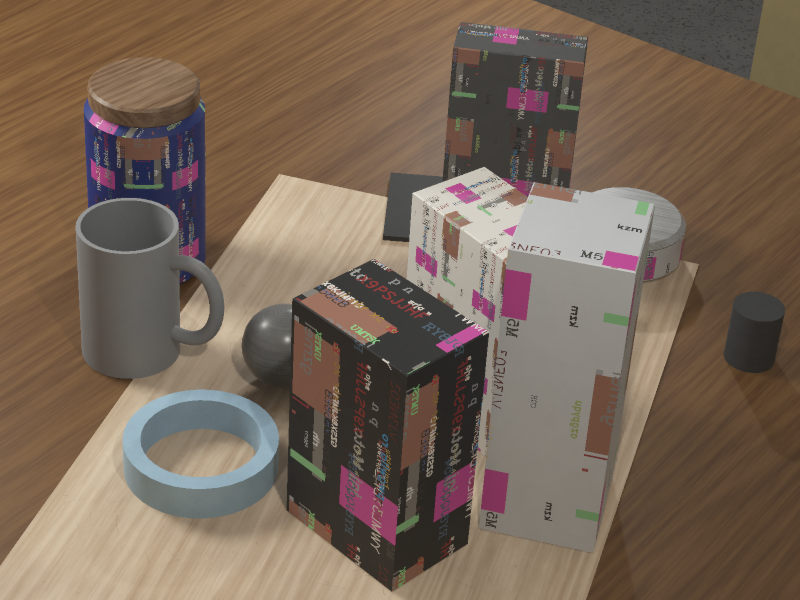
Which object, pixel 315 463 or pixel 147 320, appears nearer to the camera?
pixel 315 463

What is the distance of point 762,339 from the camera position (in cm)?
133.0

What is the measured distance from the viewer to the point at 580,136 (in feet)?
5.248

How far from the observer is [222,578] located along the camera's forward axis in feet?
3.770

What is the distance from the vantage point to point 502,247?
46.30 inches

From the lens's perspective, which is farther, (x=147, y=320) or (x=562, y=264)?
(x=147, y=320)

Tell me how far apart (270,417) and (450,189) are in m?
0.186

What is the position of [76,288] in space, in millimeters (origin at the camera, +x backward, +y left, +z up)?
(-1384, 232, 8)

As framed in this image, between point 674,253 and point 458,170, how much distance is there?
18.2cm

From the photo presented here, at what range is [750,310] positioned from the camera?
4.366 ft

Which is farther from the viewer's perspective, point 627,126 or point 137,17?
point 137,17

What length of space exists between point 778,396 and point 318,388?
369mm

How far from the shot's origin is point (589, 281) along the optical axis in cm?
107.4

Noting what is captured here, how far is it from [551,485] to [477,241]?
0.155 meters

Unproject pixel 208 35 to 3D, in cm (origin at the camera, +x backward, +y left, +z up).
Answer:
(-170.8, 16.9, 23.4)

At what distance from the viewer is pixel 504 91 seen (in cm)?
132.2

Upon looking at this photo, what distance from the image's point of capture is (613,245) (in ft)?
3.555

